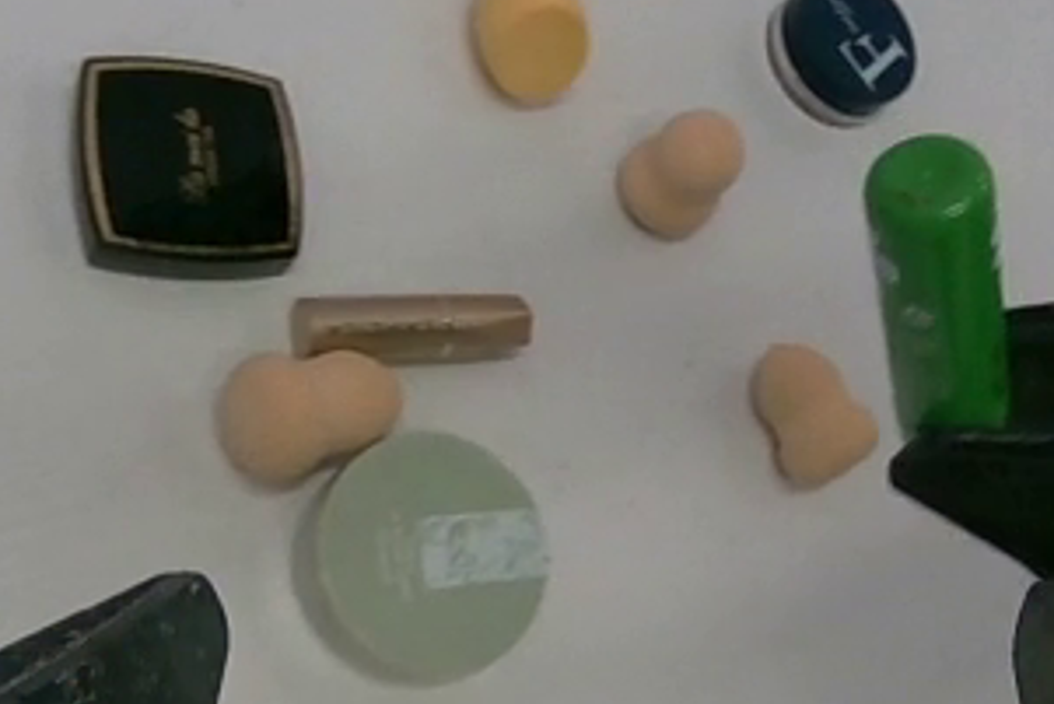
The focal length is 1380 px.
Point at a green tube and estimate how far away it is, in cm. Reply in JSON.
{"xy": [929, 190], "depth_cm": 18.3}
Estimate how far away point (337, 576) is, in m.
0.401
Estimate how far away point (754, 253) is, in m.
0.551
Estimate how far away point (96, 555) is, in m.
0.392
